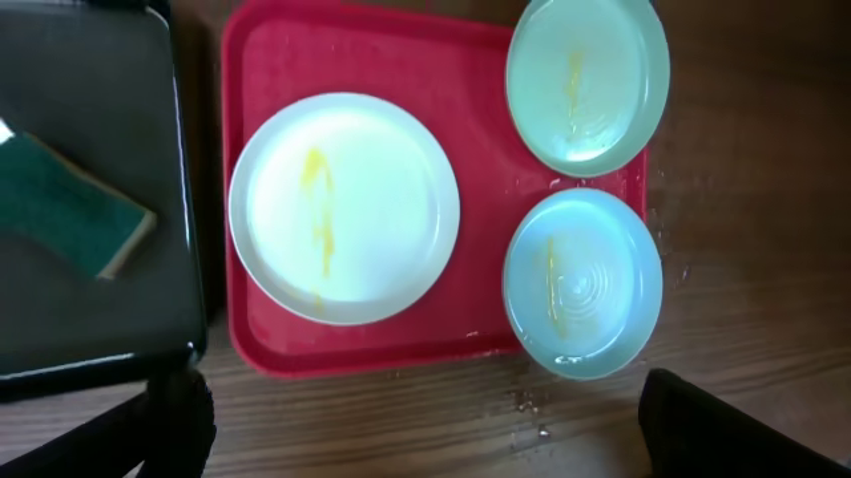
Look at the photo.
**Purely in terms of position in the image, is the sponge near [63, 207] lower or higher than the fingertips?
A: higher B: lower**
A

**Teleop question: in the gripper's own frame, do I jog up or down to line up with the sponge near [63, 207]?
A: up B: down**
B

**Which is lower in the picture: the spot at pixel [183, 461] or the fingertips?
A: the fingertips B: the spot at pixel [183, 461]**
B

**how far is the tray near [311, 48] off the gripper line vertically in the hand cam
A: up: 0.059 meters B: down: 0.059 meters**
A

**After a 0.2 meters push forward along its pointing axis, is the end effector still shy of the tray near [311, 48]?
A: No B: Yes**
B

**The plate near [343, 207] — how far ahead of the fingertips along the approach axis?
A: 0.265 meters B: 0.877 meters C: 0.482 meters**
A

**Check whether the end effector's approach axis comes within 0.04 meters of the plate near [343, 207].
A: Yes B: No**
B

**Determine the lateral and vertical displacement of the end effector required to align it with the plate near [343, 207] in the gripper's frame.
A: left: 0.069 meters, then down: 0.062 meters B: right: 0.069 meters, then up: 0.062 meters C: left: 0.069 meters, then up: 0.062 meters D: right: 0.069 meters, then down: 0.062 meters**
A

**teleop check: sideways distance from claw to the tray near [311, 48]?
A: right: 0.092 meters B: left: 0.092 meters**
B

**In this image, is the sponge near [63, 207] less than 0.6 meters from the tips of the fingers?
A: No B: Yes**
B

